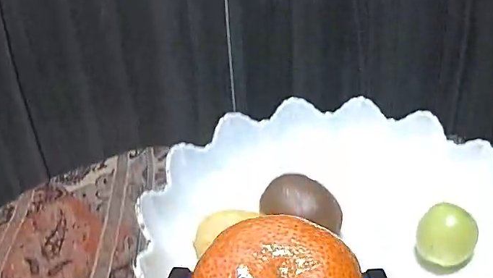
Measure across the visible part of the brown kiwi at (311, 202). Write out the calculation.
Physical size ≈ 5.8 cm
Edges: (265, 189), (340, 210)
Size in the image = √((340 - 265)² + (210 - 189)²) = 78 px
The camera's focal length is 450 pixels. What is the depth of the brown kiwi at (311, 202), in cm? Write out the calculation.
Depth = focal length · physical size / size in the image = 450 · 5.8 / 78 = 33.5 cm
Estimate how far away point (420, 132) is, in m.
0.386
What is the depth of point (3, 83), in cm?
72.1
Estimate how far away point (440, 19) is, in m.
0.758
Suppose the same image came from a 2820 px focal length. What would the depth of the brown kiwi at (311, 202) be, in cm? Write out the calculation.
Depth = focal length · physical size / size in the image = 2820 · 5.8 / 78 = 209.7 cm
